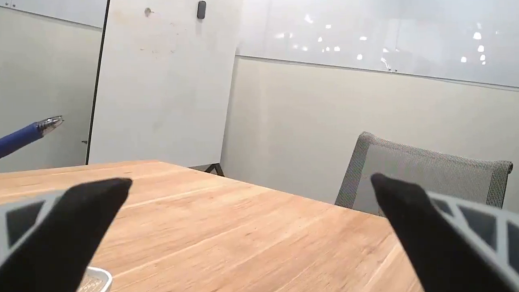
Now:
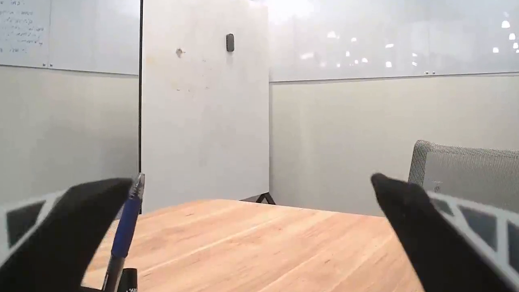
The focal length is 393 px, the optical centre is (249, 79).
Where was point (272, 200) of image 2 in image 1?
[221, 171]
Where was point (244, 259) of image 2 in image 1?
[168, 221]
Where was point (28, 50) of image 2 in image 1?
out of view
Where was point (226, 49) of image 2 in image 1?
[196, 16]
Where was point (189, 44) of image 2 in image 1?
[159, 5]
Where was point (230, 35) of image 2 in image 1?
[202, 2]
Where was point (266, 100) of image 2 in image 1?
[230, 72]
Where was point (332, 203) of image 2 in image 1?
[279, 182]
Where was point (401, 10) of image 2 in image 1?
[375, 4]
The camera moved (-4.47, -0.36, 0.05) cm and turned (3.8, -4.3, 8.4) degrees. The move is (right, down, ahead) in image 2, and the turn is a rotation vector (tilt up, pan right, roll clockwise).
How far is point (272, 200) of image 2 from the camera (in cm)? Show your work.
Same point in image 1: (221, 171)
Lens distortion: small
Without the rotation = (221, 171) rotated by (-3.8, 4.3, -8.4) degrees = (266, 200)
Disparity in x = 266 - 272 = -6 px, too small to triangulate
Depth by eye ≈ 316.7 cm
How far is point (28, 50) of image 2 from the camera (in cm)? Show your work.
Same point in image 1: out of view, so can't triangulate
Depth by eye ≈ 195.7 cm
